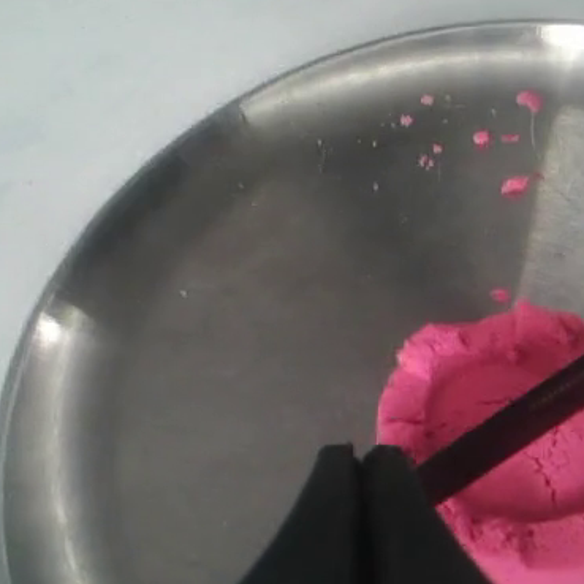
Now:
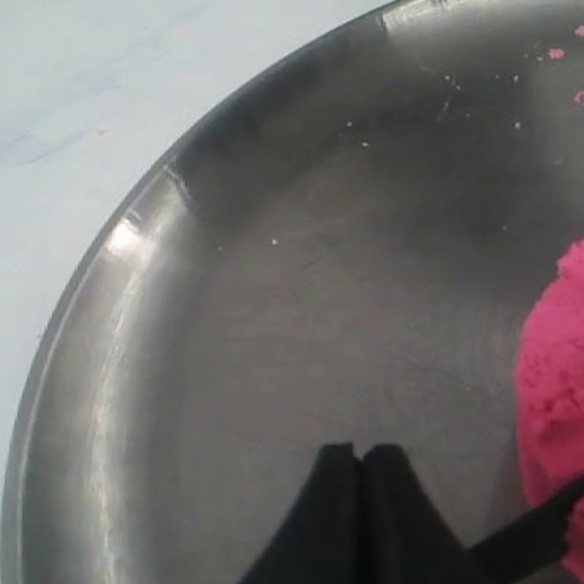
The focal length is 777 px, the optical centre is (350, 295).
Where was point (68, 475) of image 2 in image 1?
[36, 501]
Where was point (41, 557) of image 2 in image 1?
[23, 566]
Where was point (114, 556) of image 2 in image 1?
[78, 560]
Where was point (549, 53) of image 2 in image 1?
[401, 120]
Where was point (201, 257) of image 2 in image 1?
[127, 310]
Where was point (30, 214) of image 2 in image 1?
out of view
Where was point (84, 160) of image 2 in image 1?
[15, 211]
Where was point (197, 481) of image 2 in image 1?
[136, 498]
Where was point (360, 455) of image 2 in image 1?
on the gripper
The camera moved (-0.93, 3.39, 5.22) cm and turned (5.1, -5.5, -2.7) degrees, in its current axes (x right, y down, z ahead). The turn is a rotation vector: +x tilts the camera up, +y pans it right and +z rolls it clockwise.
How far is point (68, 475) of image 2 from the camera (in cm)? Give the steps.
Same point in image 1: (36, 501)
Lens distortion: small
With the camera's turn undone = (36, 501) rotated by (-5.1, 5.5, 2.7) degrees = (102, 555)
Disparity in y = 555 - 475 = 80 px
Pixels from centre = 555 - 295 = 260 px
Depth = (focal length * move down - pixels from centre * move ahead) / disparity = (777 * 3.39 - 260 * 5.22) / 80 = (2634.03 - 1357.2) / 80 = 1276.83 / 80 = 16.0 cm
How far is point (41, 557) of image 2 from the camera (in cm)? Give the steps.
Same point in image 1: (23, 566)
Lens distortion: small
With the camera's turn undone = (23, 566) rotated by (-5.1, 5.5, 2.7) degrees = (84, 621)
Disparity in y = 621 - 557 = 64 px
Pixels from centre = 621 - 295 = 326 px
Depth = (focal length * move down - pixels from centre * move ahead) / disparity = (777 * 3.39 - 326 * 5.22) / 64 = (2634.03 - 1701.72) / 64 = 932.31 / 64 = 14.6 cm
